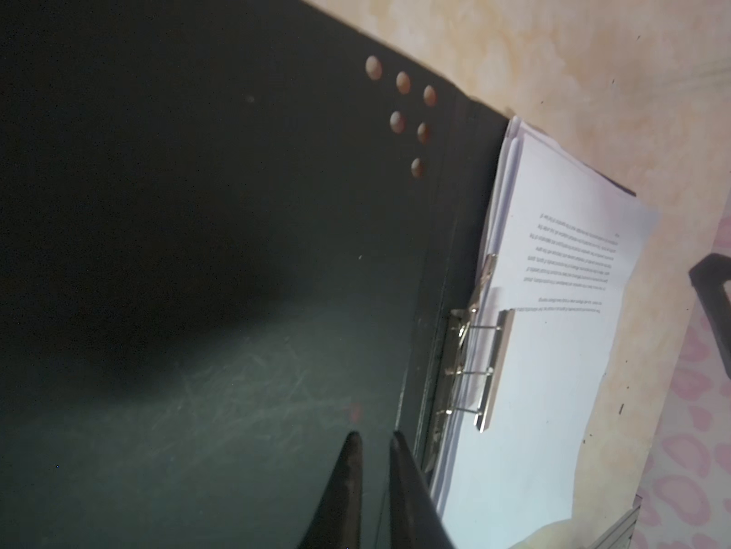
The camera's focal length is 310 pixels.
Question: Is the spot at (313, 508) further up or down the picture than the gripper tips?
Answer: down

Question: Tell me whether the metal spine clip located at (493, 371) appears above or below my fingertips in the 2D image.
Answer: above

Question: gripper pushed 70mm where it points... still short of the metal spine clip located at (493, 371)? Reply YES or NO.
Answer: YES

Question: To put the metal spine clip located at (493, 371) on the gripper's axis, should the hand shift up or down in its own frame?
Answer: down

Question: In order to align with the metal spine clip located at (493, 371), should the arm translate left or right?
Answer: right

